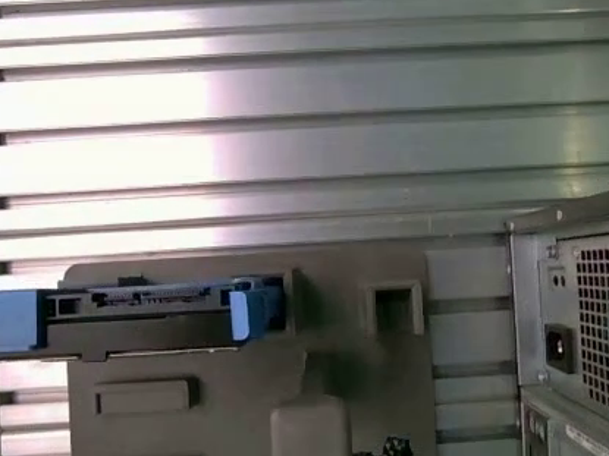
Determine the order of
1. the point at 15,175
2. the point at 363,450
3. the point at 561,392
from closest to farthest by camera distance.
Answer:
the point at 561,392 < the point at 363,450 < the point at 15,175

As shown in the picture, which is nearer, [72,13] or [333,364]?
[333,364]

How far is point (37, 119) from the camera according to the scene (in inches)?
14.56

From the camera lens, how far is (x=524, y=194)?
354mm

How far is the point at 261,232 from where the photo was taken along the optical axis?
0.36m

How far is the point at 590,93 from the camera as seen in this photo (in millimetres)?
357

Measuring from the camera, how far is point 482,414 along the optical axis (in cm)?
34.5

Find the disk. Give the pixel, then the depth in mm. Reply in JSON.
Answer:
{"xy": [107, 318], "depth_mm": 204}

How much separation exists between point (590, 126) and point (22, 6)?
36.3cm

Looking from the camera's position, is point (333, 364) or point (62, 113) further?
point (62, 113)

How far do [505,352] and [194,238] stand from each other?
203mm

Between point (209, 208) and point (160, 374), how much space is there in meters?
0.10

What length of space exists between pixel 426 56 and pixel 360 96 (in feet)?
0.16

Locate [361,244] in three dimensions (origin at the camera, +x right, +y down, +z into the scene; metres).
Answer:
(0.036, 0.010, 0.357)

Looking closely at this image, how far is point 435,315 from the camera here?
35.0cm

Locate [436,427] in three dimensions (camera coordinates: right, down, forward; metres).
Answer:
(0.081, 0.122, 0.346)

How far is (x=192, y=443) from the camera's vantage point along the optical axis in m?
0.34

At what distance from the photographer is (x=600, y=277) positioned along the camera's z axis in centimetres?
25.8
